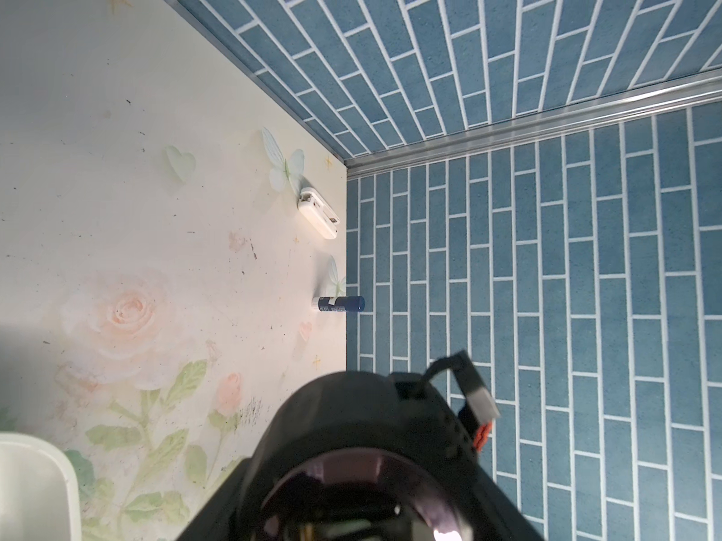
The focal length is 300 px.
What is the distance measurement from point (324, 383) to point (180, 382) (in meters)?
0.306

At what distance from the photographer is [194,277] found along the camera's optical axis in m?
0.338

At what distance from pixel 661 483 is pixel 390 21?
2.435 feet

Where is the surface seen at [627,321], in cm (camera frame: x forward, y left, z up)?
(50.2, -43.8, -7.9)

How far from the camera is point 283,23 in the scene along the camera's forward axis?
1.303ft

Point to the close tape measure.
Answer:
(354, 416)

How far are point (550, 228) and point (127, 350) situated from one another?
641 mm

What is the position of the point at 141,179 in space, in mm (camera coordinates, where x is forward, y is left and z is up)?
(293, 212, 81)

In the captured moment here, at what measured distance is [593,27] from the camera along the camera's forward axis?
40.9 centimetres

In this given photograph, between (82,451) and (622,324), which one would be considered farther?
(622,324)

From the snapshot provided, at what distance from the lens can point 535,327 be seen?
551 millimetres

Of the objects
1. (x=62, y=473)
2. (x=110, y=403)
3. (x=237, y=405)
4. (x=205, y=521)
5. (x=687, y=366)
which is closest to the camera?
(x=205, y=521)

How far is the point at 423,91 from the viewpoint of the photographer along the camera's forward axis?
1.695ft

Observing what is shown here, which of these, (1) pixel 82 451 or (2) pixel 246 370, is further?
(2) pixel 246 370

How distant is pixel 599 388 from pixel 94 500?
68.2 centimetres

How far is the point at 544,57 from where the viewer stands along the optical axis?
45.1 cm

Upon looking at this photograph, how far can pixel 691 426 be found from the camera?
45.6 centimetres

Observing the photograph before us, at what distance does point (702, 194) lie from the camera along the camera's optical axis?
0.483 meters
